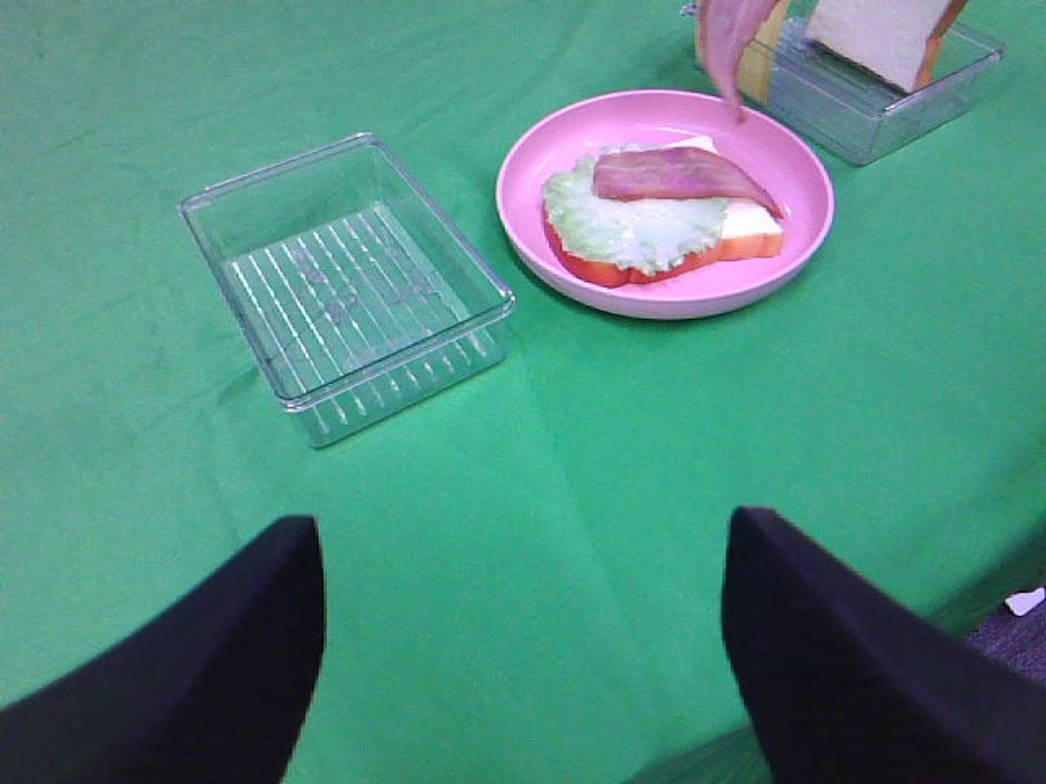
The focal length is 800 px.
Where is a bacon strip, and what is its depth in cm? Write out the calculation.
Pixel: (666, 172)
Edge pixels: (596, 167), (757, 183)
Size in the image = √((757 − 596)² + (183 − 167)²) = 162 px
Real size ≈ 10.3 cm
Distance from the camera = focal length × real size ÷ size in the image = 800 × 10.3 ÷ 162 = 50.9 cm
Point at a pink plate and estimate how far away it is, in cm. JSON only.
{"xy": [760, 146], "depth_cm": 55.4}
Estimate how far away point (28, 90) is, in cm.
68.2
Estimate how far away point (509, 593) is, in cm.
37.5
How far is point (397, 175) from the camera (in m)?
0.516
